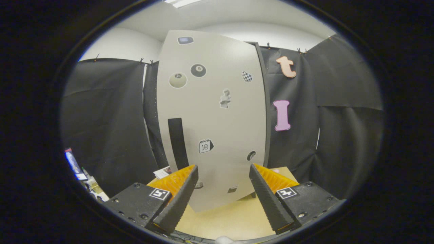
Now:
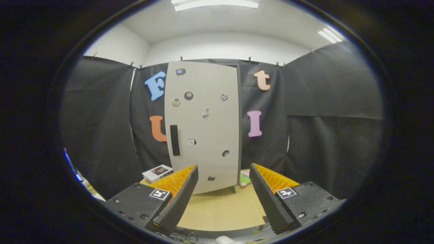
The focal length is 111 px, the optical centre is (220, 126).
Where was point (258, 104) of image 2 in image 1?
[285, 93]
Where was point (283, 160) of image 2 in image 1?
[311, 158]
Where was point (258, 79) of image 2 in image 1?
[282, 65]
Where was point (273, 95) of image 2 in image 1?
[300, 83]
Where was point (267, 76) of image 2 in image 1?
[291, 62]
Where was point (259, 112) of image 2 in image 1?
[286, 102]
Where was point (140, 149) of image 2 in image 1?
[156, 146]
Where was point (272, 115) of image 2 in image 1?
[300, 106]
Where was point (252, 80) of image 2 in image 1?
[275, 66]
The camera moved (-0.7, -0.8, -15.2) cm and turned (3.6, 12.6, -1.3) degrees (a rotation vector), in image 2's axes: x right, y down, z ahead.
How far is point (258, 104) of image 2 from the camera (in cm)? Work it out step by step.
Same point in image 1: (285, 93)
Lens distortion: too large to triangulate
Depth by eye ≈ 123.1 cm
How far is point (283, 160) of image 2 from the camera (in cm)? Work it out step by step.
Same point in image 1: (311, 158)
Lens distortion: too large to triangulate
Depth by eye ≈ 128.7 cm
